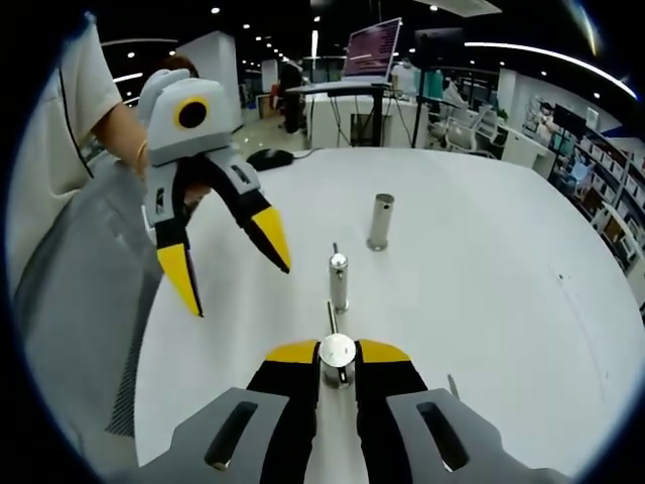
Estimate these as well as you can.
> How much distance separates the camera from the spot at pixel column 428, row 204?
roughly 0.320 meters
> How much distance separates the camera from the spot at pixel column 443, row 291?
roughly 0.201 meters
> How much distance separates the camera from the spot at pixel column 252, row 195?
roughly 0.155 meters
> How much distance separates the camera from the spot at pixel column 464, row 223?
roughly 0.285 meters
> How much distance separates the camera from the spot at pixel column 494, row 284?
roughly 0.201 meters
> How much distance separates the camera from the spot at pixel column 441, row 171?
roughly 0.423 meters
